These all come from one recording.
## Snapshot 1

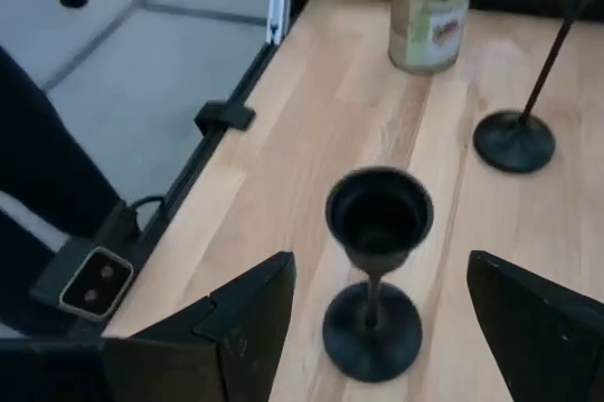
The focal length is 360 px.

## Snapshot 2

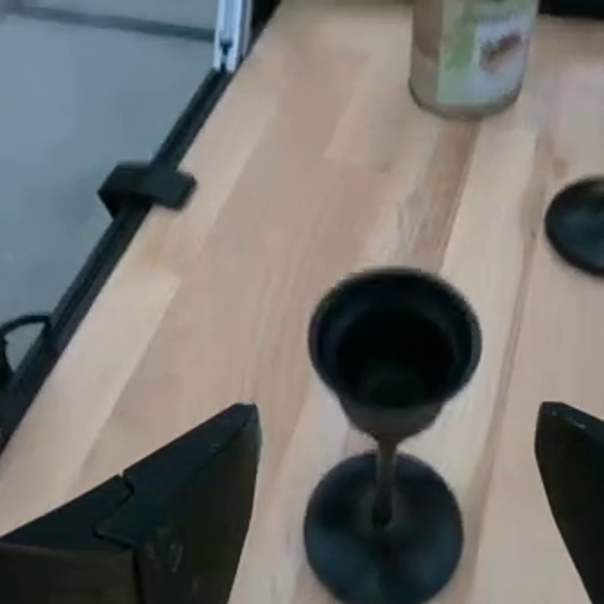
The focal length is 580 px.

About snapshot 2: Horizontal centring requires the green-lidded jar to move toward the left.
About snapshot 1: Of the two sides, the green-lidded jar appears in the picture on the right.
